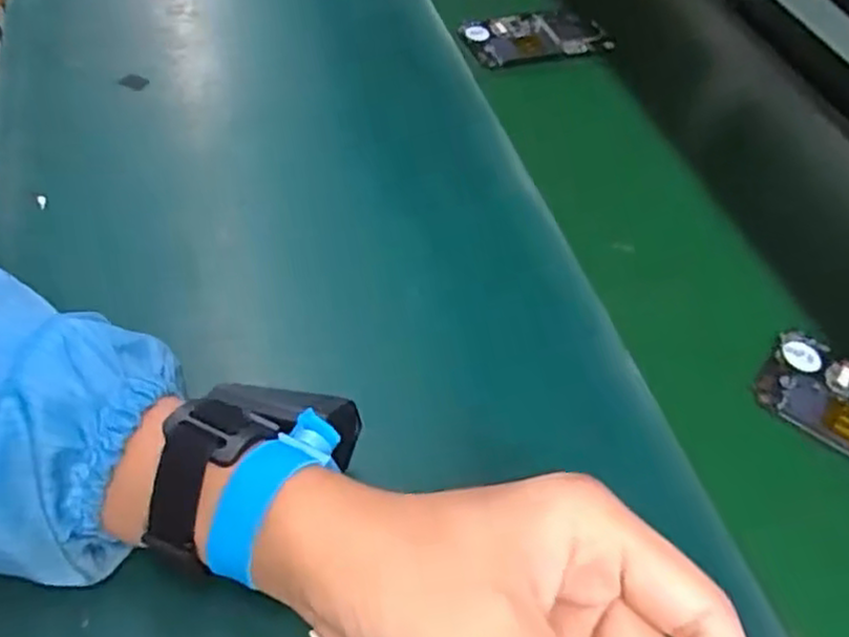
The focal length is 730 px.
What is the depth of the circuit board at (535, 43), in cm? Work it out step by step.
Edges: (466, 47), (600, 27)
Physical size ≈ 11.5 cm
Size in pixels = √((600 - 466)² + (47 - 27)²) = 135 px
Distance = focal length × physical size / size in pixels = 730 × 11.5 / 135 = 62.2 cm
